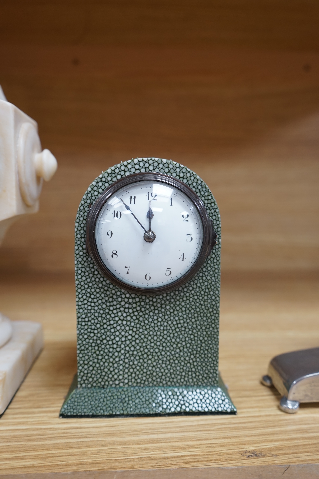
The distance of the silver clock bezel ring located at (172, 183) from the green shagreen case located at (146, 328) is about 8 cm.
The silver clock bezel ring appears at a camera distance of 32 cm.
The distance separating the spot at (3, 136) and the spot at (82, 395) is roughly 15 cm.
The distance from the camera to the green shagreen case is 33 cm.
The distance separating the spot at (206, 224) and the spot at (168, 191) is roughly 3 cm.
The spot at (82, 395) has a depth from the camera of 33 cm.
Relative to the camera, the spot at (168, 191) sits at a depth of 32 cm.
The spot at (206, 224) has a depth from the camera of 32 cm.
